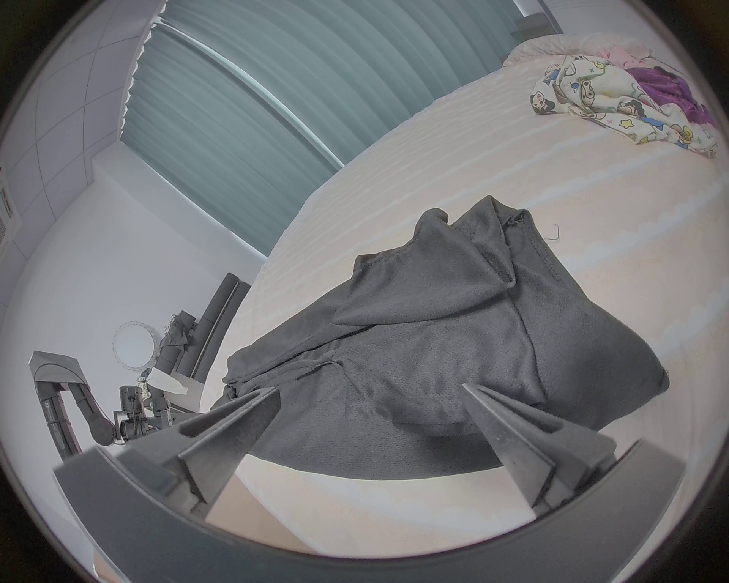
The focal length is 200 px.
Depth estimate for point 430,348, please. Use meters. Roughly 0.134 m from the viewpoint.
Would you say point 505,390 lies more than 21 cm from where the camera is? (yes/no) No
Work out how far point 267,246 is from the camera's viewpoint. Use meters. Roughly 2.280 m from the viewpoint.
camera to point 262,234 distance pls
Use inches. Somewhere near 83.8 in.
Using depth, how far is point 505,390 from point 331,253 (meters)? Straight line: 0.361 m.
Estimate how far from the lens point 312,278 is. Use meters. That's 0.385 m.
